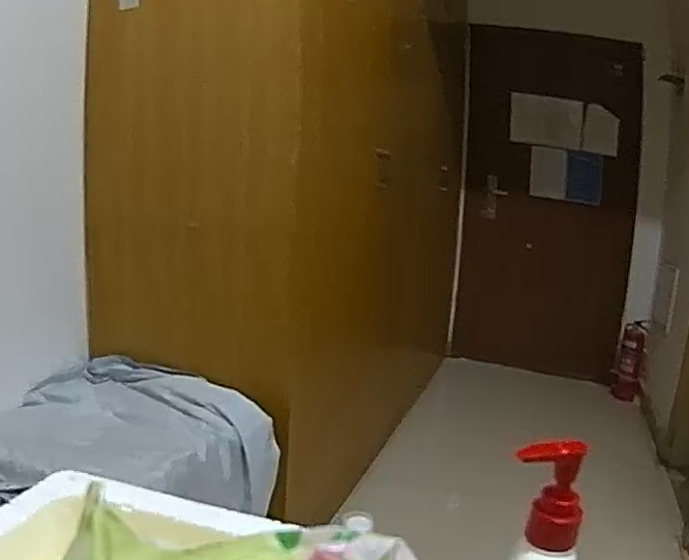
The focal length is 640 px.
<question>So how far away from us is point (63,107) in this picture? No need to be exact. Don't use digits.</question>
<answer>one hundred forty-four centimetres</answer>
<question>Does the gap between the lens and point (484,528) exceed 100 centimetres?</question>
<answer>yes</answer>
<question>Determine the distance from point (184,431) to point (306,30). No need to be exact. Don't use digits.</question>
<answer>ninety-two centimetres</answer>
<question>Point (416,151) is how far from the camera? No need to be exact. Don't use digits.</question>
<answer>two hundred fifty-one centimetres</answer>
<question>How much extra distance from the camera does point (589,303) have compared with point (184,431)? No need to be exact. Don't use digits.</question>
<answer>two hundred thirty-four centimetres</answer>
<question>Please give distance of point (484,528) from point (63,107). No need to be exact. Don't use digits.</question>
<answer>one hundred seventy-eight centimetres</answer>
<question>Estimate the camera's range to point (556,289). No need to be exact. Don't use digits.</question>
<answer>three hundred sixty-seven centimetres</answer>
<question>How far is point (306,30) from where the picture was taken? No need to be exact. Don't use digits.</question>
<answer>one hundred thirty-four centimetres</answer>
